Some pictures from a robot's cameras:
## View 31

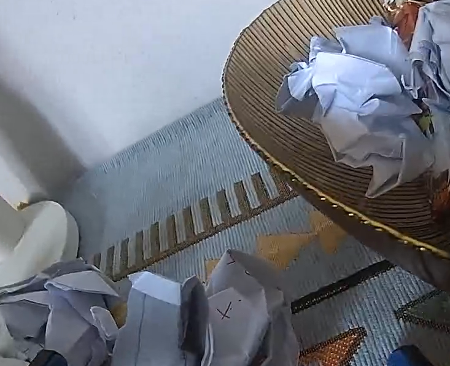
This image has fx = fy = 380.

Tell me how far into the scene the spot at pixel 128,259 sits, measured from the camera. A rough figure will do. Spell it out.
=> Twenty centimetres.
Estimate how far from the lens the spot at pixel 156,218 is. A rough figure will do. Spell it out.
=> Twenty-one centimetres.
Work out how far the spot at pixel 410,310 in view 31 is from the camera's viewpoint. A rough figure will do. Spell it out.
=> Eleven centimetres.
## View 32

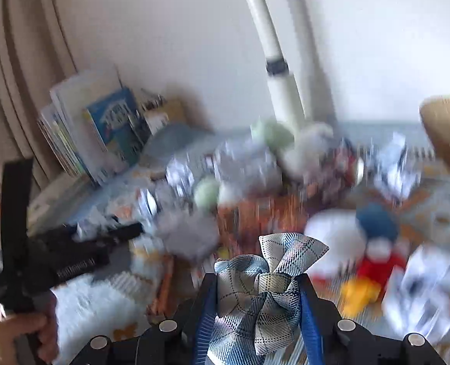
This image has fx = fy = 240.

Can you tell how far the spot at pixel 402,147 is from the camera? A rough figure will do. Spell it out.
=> Twenty centimetres.
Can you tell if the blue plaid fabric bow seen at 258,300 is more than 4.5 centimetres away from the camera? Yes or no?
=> Yes.
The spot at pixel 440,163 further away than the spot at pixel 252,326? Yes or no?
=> Yes.
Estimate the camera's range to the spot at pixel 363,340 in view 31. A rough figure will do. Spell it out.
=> Twelve centimetres.
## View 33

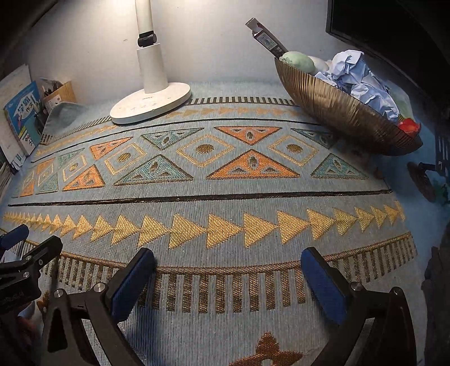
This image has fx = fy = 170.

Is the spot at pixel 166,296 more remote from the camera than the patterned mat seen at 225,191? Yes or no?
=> No.
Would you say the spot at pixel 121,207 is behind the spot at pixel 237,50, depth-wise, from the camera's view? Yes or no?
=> No.
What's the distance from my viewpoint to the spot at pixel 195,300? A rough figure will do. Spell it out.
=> Eight centimetres.
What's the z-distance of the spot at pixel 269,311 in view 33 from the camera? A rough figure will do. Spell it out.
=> Eight centimetres.
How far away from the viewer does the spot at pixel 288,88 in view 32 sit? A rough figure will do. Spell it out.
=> Thirty-seven centimetres.
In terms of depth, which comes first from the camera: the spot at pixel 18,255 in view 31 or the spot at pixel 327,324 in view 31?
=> The spot at pixel 327,324 in view 31.
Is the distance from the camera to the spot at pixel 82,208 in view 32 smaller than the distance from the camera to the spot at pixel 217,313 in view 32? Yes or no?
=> No.
